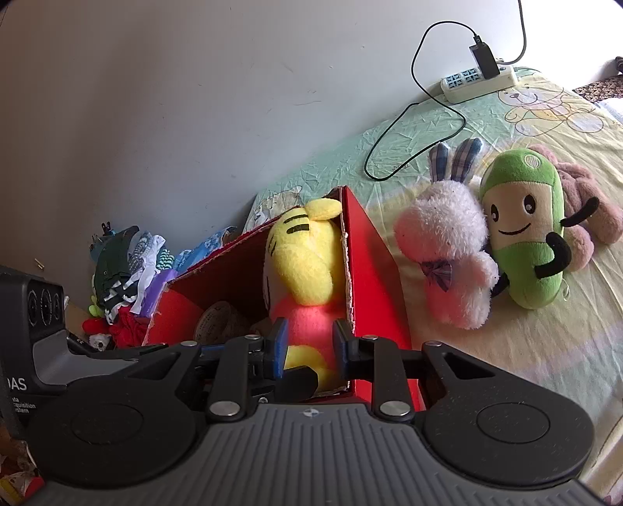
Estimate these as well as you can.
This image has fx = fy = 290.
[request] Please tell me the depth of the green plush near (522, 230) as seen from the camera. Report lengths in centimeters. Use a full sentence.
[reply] In camera coordinates, the green plush near (522, 230) has a depth of 17.5 centimetres.
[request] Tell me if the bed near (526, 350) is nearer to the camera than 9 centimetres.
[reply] Nope
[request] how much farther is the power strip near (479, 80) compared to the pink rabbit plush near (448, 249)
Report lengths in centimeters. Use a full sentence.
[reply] The additional distance from the camera to the power strip near (479, 80), beyond the pink rabbit plush near (448, 249), is 23.2 centimetres.
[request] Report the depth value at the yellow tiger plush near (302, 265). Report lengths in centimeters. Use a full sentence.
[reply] Along the camera's viewing axis, the yellow tiger plush near (302, 265) is 18.5 centimetres out.
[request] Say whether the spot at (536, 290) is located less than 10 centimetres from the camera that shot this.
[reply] Nope
